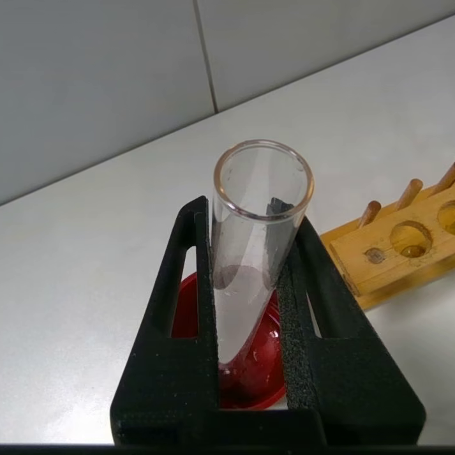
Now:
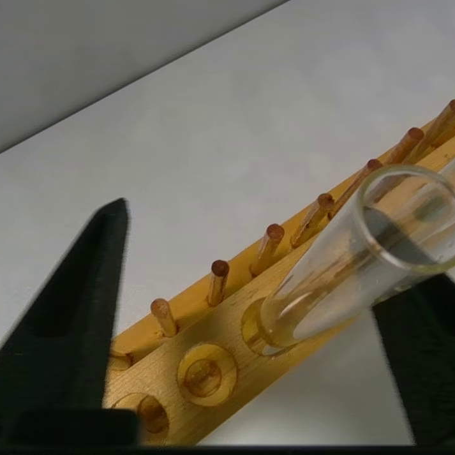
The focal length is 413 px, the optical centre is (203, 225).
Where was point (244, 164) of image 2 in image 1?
[450, 121]
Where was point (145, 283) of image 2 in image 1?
[367, 194]
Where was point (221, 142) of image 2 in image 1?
[432, 103]
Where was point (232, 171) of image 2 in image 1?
[440, 125]
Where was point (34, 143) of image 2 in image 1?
[284, 91]
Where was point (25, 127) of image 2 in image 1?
[281, 78]
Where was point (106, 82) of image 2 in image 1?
[343, 51]
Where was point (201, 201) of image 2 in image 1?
[413, 143]
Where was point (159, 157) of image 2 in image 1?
[381, 109]
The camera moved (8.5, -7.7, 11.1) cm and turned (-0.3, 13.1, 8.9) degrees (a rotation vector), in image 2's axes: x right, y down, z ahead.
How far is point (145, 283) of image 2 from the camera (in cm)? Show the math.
Match in image 1: (367, 194)
Lens distortion: small
Corrected for the turn = (367, 194) rotated by (0.3, -13.1, -8.9) degrees = (259, 177)
Shift in x = 259 - 145 = 114 px
Pixels from centre = 259 - 203 = 56 px
Depth = (focal length * move right - pixels from centre * move ahead) / shift = (413 * 8.5 - 56 * 11.1) / 114 = (3510.5 - 621.6) / 114 = 2888.9 / 114 = 25.3 cm
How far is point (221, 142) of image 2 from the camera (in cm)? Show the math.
Match in image 1: (432, 103)
Lens distortion: small
Corrected for the turn = (432, 103) rotated by (0.3, -13.1, -8.9) degrees = (302, 87)
Shift in x = 302 - 221 = 81 px
Pixels from centre = 302 - 203 = 99 px
Depth = (focal length * move right - pixels from centre * move ahead) / shift = (413 * 8.5 - 99 * 11.1) / 81 = (3510.5 - 1098.9) / 81 = 2411.6 / 81 = 29.8 cm
